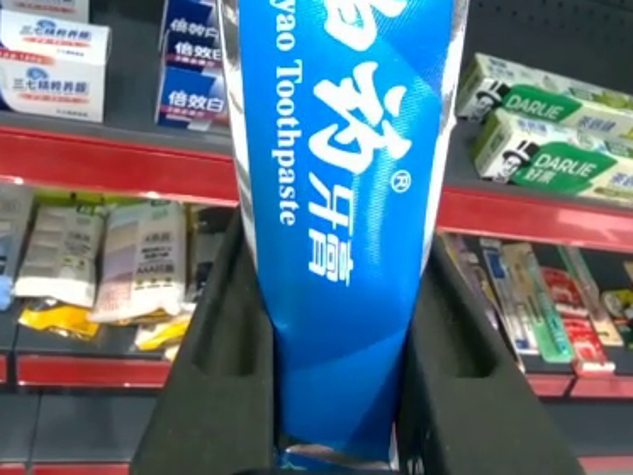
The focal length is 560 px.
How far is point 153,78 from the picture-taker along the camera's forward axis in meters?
0.437

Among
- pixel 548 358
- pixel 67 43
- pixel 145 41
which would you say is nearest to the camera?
pixel 67 43

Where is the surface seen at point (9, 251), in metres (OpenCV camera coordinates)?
(-0.405, 0.020, 0.707)

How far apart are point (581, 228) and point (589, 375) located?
1.702 ft

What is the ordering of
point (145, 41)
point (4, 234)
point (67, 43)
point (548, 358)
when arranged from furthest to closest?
point (548, 358) → point (4, 234) → point (145, 41) → point (67, 43)

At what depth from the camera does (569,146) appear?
1.610ft

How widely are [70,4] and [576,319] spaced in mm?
929

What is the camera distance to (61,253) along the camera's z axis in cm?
73.4

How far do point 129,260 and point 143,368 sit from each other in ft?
0.481

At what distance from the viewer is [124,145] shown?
39.0 cm

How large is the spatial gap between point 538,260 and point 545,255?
21 millimetres

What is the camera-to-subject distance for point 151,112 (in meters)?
0.415

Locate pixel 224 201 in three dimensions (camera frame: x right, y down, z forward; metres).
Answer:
(-0.073, -0.028, 0.431)

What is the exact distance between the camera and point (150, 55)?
17.85 inches

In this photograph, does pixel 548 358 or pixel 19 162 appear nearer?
pixel 19 162

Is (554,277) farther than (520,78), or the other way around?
(554,277)

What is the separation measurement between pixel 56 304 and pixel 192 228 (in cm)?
20.5

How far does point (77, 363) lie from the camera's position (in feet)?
2.327

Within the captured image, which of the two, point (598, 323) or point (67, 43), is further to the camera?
point (598, 323)

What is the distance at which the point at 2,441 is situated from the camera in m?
0.975

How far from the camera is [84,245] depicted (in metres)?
0.758

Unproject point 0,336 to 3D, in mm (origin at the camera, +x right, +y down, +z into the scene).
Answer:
(-406, 128, 690)

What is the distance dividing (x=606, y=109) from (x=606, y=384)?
590 mm
